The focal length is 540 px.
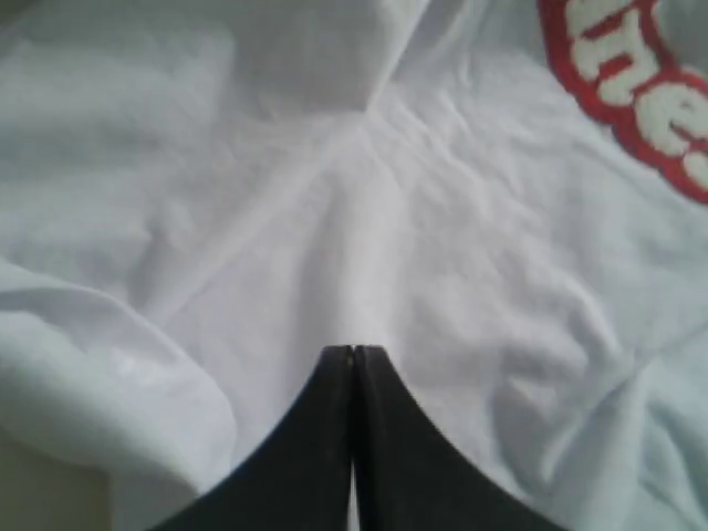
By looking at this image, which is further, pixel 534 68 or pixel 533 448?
pixel 534 68

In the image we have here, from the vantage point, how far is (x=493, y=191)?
25.7 cm

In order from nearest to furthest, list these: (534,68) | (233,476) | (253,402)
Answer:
(233,476), (253,402), (534,68)

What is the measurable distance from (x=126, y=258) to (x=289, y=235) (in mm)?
67

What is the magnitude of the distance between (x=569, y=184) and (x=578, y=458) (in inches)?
4.87

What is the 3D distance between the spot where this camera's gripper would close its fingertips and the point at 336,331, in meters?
0.102

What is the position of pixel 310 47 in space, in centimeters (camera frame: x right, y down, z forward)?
(-2.1, -9.6, 27.2)

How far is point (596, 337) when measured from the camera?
0.229 meters

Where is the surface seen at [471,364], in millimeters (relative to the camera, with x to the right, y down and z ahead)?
(49, 50, 222)

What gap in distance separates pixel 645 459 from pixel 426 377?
8.9cm

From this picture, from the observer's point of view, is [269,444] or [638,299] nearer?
[269,444]

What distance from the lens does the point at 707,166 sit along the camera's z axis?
0.273 meters

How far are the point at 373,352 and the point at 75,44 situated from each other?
23.5 centimetres

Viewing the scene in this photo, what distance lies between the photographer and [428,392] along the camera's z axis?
0.216 m

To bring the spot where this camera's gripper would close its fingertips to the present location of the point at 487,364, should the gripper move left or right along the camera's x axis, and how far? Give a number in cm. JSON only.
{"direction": "right", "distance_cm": 5.3}

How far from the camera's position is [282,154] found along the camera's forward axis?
0.826 ft

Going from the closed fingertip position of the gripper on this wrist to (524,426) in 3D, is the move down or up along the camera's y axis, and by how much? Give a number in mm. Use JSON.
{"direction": "down", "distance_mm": 40}

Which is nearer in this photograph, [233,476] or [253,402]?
[233,476]

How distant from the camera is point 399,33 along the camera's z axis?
27.1cm

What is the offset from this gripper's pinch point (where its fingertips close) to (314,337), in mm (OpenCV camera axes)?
(-17, 7, 100)

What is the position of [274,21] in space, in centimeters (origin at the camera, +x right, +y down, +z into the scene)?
(-3.9, -11.0, 27.5)

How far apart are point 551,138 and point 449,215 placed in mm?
71

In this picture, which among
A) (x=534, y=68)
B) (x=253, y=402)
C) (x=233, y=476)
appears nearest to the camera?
(x=233, y=476)

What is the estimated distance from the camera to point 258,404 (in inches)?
8.16

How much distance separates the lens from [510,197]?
0.257 meters

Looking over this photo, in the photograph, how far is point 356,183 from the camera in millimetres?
252

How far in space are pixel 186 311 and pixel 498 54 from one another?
0.207 meters
